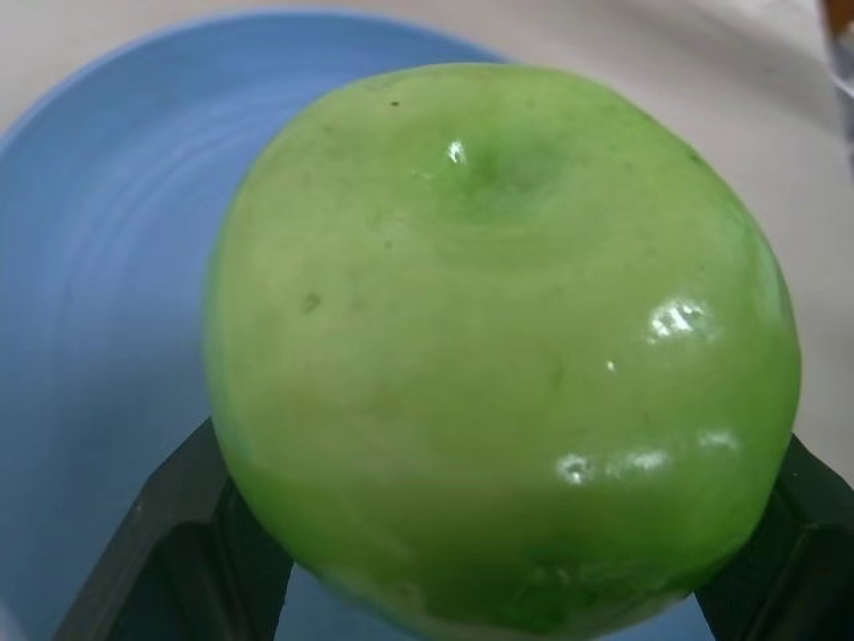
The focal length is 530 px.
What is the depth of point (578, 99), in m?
0.07
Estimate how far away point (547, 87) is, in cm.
6.6
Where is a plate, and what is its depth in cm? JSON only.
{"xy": [92, 293], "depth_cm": 11.8}
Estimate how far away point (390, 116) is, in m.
0.06
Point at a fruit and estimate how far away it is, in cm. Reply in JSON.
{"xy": [501, 355], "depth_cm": 5.3}
